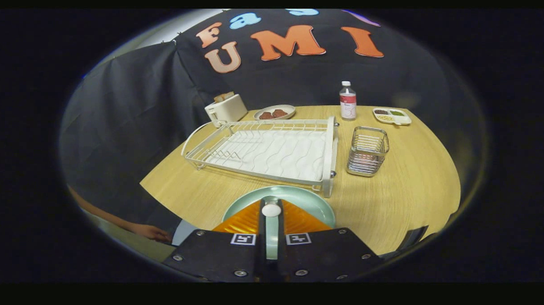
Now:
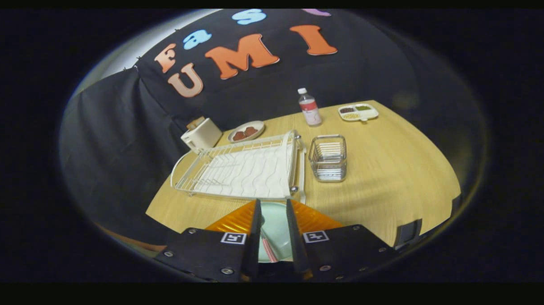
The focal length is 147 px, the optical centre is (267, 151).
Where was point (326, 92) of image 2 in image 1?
[364, 91]
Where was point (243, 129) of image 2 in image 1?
[271, 111]
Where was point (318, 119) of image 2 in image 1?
[354, 114]
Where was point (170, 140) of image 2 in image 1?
[189, 111]
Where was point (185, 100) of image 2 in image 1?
[217, 75]
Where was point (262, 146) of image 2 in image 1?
[294, 127]
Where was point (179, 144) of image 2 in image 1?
[198, 117]
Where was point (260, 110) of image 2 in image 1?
[293, 95]
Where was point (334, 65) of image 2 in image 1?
[377, 68]
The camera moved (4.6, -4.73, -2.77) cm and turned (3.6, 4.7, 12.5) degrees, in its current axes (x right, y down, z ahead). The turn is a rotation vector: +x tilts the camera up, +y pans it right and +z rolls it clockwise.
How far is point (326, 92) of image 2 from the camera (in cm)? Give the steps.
In image 1: (364, 91)
Lens distortion: too large to triangulate
Estimated depth ≈ 62.3 cm
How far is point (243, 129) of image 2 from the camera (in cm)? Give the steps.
In image 1: (271, 111)
Lens distortion: too large to triangulate
Estimated depth ≈ 74.0 cm
